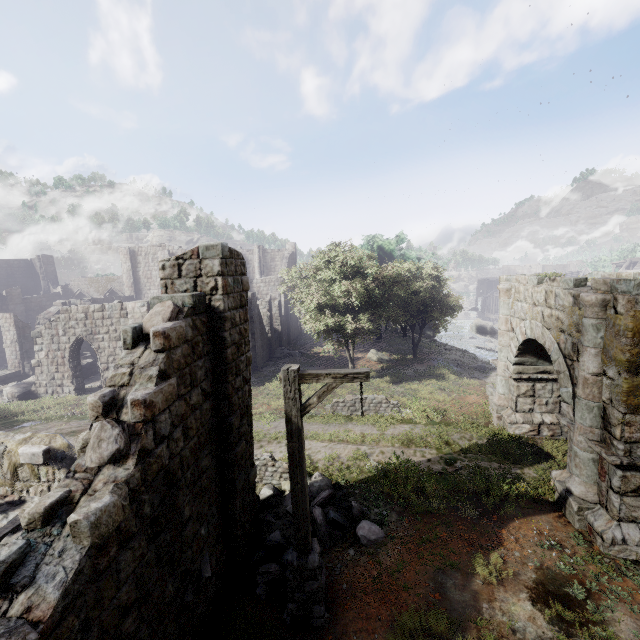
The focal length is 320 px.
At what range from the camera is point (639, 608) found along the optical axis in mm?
5801

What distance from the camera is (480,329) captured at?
157 ft

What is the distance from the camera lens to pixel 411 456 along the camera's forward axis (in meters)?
11.1

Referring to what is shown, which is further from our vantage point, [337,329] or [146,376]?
[337,329]

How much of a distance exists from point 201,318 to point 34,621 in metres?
4.16

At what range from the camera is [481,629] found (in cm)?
548

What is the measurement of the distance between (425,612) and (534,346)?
30.3 feet

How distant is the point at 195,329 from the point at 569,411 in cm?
947

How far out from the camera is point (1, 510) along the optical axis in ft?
24.3

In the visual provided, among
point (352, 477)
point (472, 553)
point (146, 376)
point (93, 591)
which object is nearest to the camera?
point (93, 591)

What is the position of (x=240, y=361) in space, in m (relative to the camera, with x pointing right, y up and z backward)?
(-1.77, -0.92, -7.11)

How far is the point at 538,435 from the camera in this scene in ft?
40.1

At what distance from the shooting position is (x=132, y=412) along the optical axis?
427 cm

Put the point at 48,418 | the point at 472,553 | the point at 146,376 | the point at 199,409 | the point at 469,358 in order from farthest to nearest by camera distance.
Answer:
1. the point at 469,358
2. the point at 48,418
3. the point at 472,553
4. the point at 199,409
5. the point at 146,376

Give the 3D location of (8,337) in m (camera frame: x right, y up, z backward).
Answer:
(-24.97, -1.40, -25.66)

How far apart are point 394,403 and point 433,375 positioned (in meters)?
7.34

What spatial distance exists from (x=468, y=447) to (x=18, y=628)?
11941mm

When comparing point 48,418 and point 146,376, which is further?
point 48,418

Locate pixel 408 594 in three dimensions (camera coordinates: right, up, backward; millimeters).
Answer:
(1745, -5412, -6309)

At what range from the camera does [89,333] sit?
20.3 meters

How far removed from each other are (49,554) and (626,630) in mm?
8711

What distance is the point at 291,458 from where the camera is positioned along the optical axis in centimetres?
573

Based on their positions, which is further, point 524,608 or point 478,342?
point 478,342
